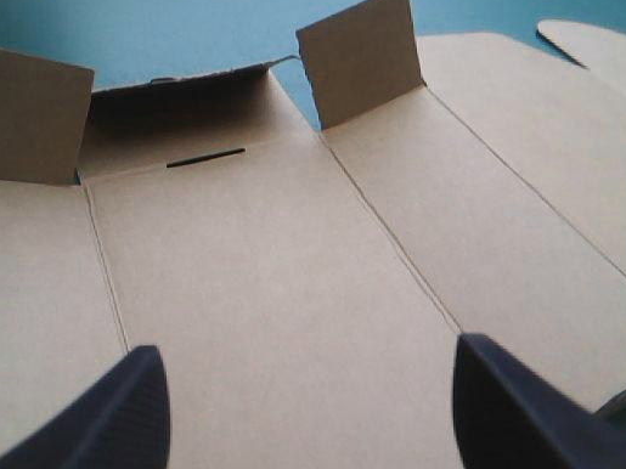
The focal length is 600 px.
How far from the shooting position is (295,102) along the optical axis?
505mm

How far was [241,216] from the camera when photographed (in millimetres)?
408

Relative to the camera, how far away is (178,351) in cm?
33.3

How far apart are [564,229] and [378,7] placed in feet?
0.68

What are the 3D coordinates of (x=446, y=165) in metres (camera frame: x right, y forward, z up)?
(0.101, 0.458, 0.052)

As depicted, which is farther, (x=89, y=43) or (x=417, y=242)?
(x=89, y=43)

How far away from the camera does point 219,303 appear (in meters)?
0.36

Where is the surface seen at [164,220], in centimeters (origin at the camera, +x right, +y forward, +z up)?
(-9.9, 40.1, 0.9)

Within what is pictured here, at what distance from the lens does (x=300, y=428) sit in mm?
309

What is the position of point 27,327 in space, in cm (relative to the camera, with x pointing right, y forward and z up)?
(-16.0, 33.7, -5.2)

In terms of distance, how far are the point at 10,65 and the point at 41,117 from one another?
37 millimetres

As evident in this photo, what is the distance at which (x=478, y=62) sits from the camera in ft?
1.84

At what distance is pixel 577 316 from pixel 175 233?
0.26 m

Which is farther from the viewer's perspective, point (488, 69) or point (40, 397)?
point (488, 69)

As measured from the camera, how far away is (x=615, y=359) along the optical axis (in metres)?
0.35

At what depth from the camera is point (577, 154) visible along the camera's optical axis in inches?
18.53

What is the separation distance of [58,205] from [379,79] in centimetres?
26.2

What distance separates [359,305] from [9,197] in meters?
0.25

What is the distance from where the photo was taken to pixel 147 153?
0.45m

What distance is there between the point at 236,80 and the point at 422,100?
0.16 m

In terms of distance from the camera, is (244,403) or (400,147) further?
(400,147)
